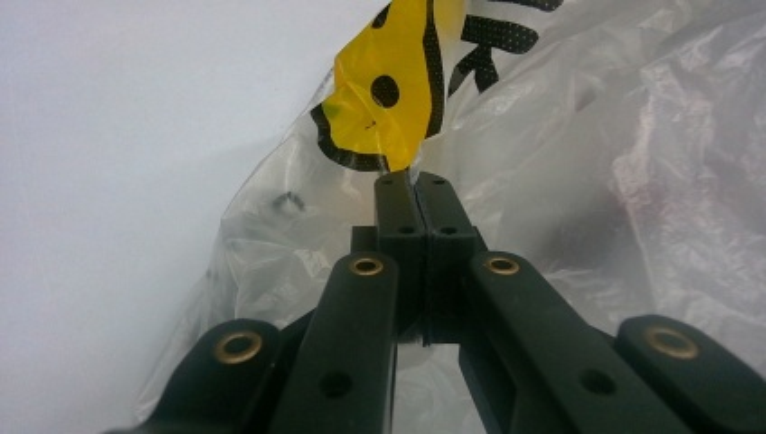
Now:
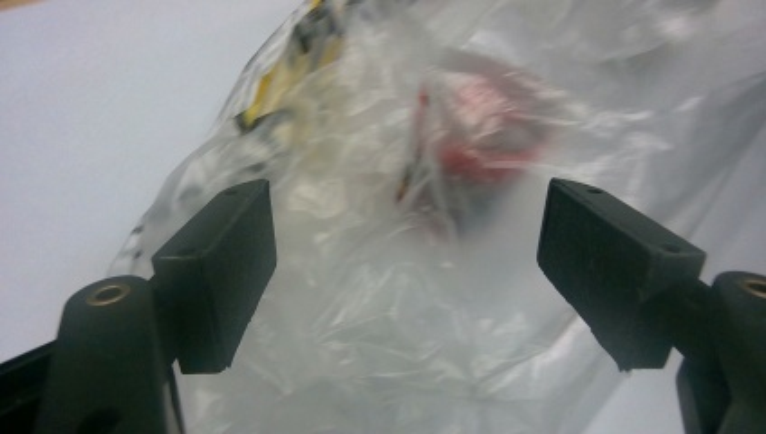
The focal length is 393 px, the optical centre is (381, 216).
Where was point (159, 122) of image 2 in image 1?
[237, 106]
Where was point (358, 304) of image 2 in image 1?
hidden
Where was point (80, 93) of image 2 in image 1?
[156, 62]
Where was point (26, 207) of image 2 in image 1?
[77, 169]
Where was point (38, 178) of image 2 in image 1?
[97, 140]
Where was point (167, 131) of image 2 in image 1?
[244, 117]
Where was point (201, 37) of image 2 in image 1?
[288, 33]
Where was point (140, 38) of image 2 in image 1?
[225, 23]
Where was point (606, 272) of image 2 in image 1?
on the gripper
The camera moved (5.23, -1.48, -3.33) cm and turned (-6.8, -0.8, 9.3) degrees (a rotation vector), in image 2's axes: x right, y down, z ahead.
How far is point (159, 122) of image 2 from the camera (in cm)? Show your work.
In image 1: (237, 106)
Lens distortion: small
Corrected for the turn = (237, 106) rotated by (6.8, 0.8, -9.3) degrees = (218, 80)
Shift in x = 218 - 159 = 59 px
Pixels from centre = 218 - 381 = -163 px
Depth = (focal length * move right - pixels from centre * move ahead) / shift = (393 * 5.23 - (-163) * (-3.33)) / 59 = (2055.39 - 542.79) / 59 = 1512.6 / 59 = 25.6 cm
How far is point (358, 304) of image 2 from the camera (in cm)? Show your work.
In image 1: hidden, so can't triangulate
Depth ~ 17.7 cm
